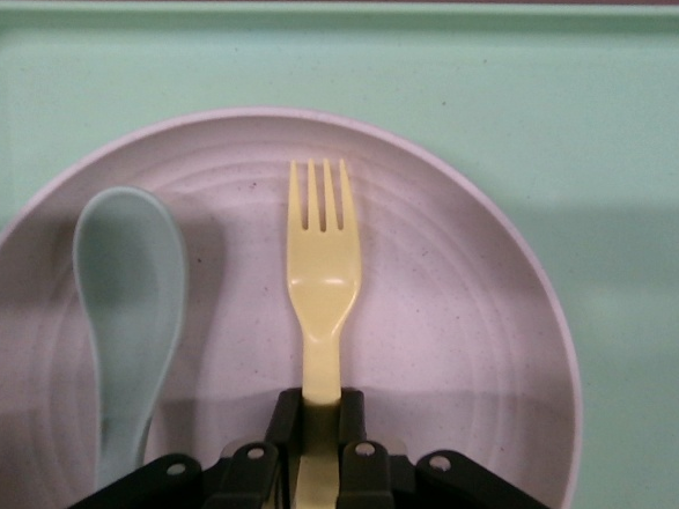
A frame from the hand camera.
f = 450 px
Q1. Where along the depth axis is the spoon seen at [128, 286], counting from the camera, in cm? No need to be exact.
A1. 15 cm

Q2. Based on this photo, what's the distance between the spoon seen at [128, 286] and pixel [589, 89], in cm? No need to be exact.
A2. 17 cm

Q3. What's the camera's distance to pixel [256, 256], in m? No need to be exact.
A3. 0.16 m

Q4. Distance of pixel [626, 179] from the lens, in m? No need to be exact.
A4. 0.16 m

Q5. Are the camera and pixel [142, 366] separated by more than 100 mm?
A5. Yes

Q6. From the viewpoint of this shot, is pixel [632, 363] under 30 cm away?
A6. Yes

